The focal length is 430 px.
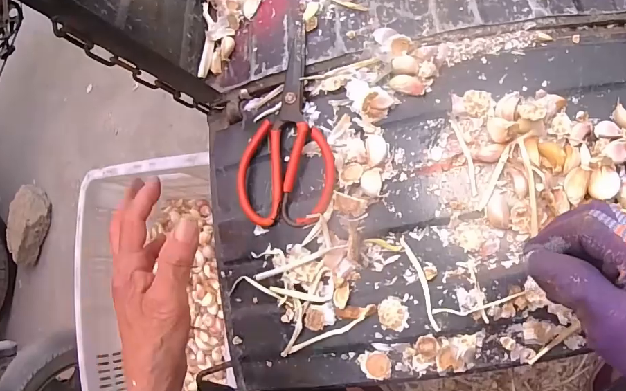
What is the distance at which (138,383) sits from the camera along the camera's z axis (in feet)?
0.815

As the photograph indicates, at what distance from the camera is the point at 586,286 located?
0.176 metres

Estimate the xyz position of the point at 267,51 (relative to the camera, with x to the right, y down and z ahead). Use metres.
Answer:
(-0.053, -0.148, 0.426)

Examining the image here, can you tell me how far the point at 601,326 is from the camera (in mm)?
165

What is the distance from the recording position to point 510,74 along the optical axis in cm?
33.7

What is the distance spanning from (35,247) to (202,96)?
1.124m

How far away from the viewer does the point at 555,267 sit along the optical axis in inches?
7.63

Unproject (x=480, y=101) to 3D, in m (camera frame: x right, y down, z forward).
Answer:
(0.139, -0.083, 0.338)

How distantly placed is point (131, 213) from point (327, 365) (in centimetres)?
21.4

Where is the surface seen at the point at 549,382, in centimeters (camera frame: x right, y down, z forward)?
(37.8, 31.1, 57.2)

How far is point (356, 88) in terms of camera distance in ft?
1.249

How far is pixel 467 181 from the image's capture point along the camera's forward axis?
33.5 centimetres

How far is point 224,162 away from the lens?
0.441 metres

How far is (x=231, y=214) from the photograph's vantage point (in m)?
0.425
